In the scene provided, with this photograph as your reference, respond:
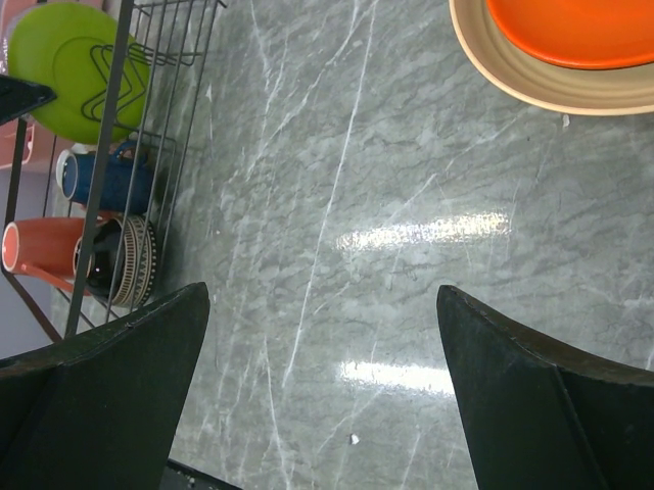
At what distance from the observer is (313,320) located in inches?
13.38

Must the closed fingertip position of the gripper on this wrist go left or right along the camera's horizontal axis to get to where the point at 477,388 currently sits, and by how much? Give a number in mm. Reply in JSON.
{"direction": "right", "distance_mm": 43}

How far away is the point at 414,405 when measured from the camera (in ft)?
0.916

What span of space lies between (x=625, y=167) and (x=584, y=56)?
2.46 inches

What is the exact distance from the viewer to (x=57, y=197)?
0.734m

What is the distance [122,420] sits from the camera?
9.1cm

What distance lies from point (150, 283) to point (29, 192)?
0.507 meters

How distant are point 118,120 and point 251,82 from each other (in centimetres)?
18.2

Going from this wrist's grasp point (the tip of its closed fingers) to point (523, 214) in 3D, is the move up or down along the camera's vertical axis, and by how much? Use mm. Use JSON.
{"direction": "up", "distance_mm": 35}

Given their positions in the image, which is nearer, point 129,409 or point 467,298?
point 129,409

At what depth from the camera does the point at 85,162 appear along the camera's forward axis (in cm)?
41.5

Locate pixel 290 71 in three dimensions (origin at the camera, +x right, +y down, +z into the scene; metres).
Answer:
(-0.041, -0.159, 0.372)

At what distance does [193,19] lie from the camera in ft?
1.571

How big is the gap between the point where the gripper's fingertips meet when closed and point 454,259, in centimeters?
14.6

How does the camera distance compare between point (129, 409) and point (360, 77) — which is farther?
point (360, 77)

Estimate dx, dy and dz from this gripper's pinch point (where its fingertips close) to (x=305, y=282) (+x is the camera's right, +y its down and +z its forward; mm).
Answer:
(-20, 15, 198)

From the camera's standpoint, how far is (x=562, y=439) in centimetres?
6.7

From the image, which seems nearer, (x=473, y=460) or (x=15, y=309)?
(x=473, y=460)

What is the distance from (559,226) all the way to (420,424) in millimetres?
159

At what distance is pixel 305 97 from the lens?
35.9 centimetres

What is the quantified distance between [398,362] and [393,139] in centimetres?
16.4

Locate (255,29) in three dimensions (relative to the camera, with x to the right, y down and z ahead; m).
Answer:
(-0.080, -0.218, 0.406)

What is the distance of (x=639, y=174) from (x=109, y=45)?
52.0 centimetres

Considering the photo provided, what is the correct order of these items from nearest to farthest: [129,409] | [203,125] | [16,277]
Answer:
[129,409] < [203,125] < [16,277]

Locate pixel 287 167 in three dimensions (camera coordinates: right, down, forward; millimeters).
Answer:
(-43, -69, 367)

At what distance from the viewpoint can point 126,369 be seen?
0.305 feet

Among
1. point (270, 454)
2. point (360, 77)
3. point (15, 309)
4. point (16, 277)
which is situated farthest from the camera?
point (15, 309)
